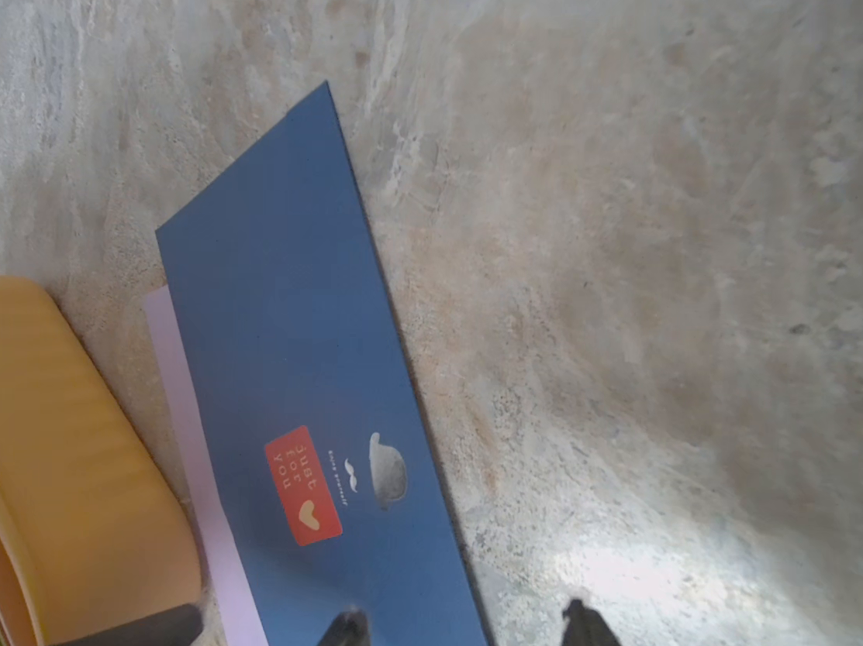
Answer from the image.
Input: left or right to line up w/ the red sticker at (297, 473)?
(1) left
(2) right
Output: 1
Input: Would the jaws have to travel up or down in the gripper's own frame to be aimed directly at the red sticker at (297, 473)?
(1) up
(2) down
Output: 2
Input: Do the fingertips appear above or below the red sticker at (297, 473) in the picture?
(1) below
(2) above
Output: 1
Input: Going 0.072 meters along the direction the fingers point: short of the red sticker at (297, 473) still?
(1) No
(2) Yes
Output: 2
